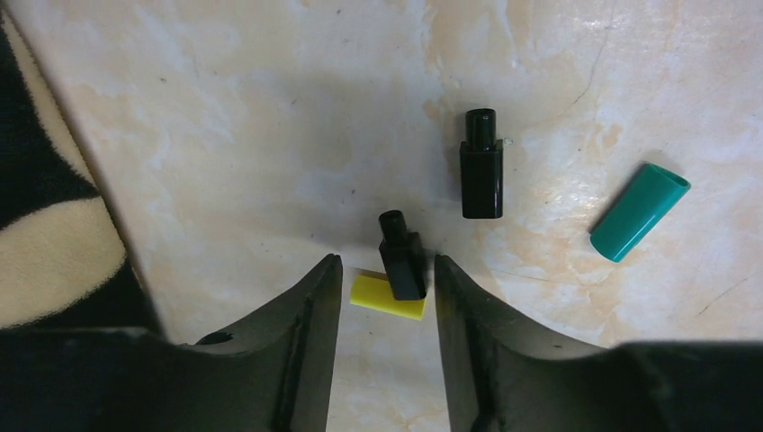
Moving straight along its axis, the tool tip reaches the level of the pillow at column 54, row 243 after 0.009 meters.
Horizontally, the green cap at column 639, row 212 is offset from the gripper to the right.
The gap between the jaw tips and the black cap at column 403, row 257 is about 0.011 meters.
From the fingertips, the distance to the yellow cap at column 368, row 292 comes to 0.016 meters.
